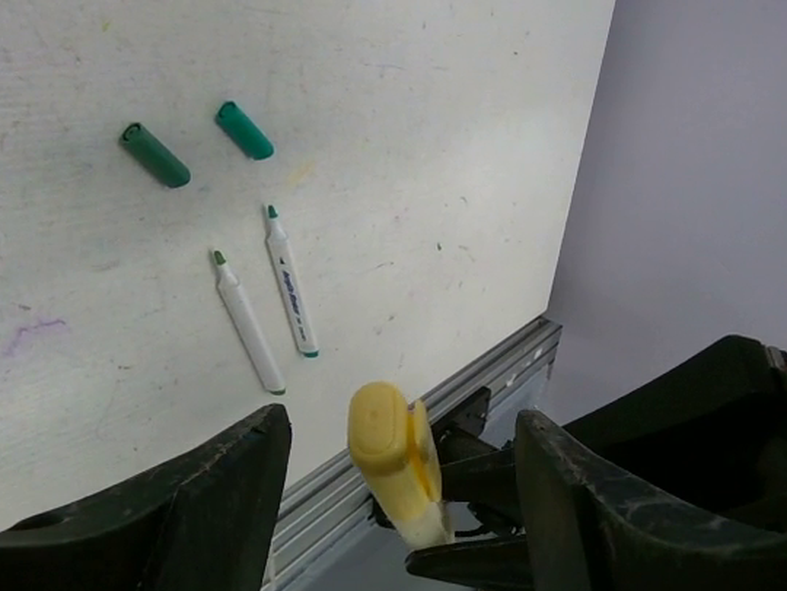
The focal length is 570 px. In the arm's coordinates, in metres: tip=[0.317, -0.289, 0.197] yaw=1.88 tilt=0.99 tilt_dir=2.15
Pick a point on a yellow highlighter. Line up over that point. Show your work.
Yellow highlighter: at (391, 444)
Where the gripper would land: (42, 244)
Error right in the image ≈ -0.013 m (as if seen from straight overhead; perspective puts the point's pixel right of the landing spot)
Error up in the image ≈ 0.007 m (as if seen from straight overhead; perspective puts the point's pixel below the landing spot)
Image right, in the arm's axes = (cos(yaw), sin(yaw)) = (cos(1.88), sin(1.88)) = (-0.304, 0.953)
Image up, in the arm's axes = (-sin(yaw), cos(yaw)) = (-0.953, -0.304)
Move = error right × image right + error up × image up = -0.013 × (-0.304, 0.953) + 0.007 × (-0.953, -0.304) = (-0.003, -0.015) m
Target = tip + move = (0.317, -0.289) + (-0.003, -0.015) = (0.314, -0.304) m
Length of the move = √((-0.003)² + (-0.015)²) = 0.015 m
Lined up before moving (within 0.02 m)? 0.015 < 0.02, so yes
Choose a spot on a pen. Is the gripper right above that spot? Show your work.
Pen: at (232, 292)
Where the gripper would land: (42, 244)
Error right in the image ≈ 0.077 m
Error up in the image ≈ -0.059 m
Image right, in the arm's axes = (cos(yaw), sin(yaw)) = (cos(1.88), sin(1.88)) = (-0.304, 0.953)
Image up, in the arm's axes = (-sin(yaw), cos(yaw)) = (-0.953, -0.304)
Move = error right × image right + error up × image up = 0.077 × (-0.304, 0.953) + (-0.059) × (-0.953, -0.304) = (0.033, 0.091) m
Target = tip + move = (0.317, -0.289) + (0.033, 0.091) = (0.350, -0.198) m
Length of the move = √(0.033² + 0.091²) = 0.097 m
Lined up (within 0.02 m)? 0.097 ≥ 0.02, so no
